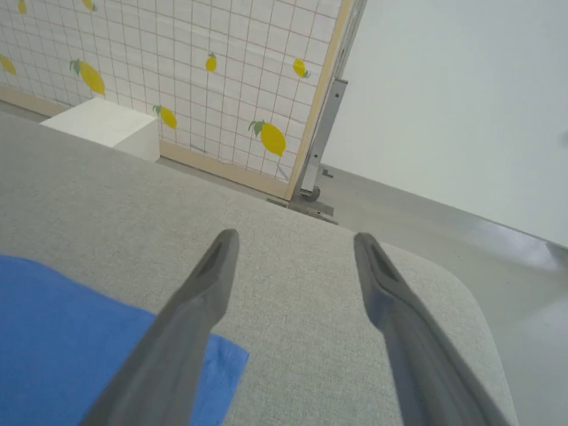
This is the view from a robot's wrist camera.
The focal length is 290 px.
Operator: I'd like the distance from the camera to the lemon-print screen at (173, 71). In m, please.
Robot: 0.812 meters
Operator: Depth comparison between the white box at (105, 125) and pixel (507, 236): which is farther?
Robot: Pixel (507, 236)
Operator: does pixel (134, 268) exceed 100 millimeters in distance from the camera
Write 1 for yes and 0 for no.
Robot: 1
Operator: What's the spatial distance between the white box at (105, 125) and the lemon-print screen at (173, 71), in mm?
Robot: 249 millimeters
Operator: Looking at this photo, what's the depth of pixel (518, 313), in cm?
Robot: 89.6 centimeters
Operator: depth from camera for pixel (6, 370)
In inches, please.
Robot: 7.7 inches
